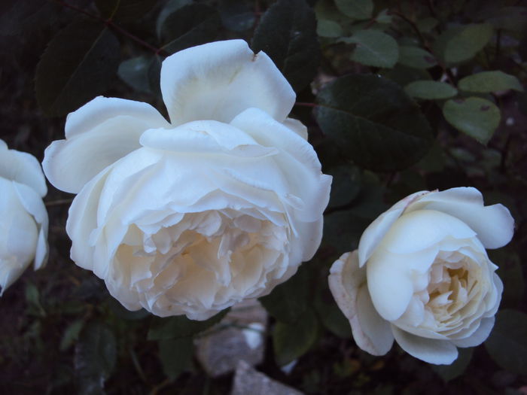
lens-to-inner petal cluster at 201,260 distance (cm) ... 27.4
the large white rose bloom at 192,184 depth estimate (cm) ... 24.8
more remote of the spot at pixel 386,162 and the outer petal at 223,83 ... spot at pixel 386,162
the spot at pixel 160,290 distance from lens (cm) ... 26.5
depth of the spot at pixel 106,201 (cm) ... 24.8
the spot at pixel 203,262 depth from viewpoint (cm) ... 27.4
the inner petal cluster at 201,260 ↔ the large white rose bloom at 192,184 distance (cm) ... 3.8
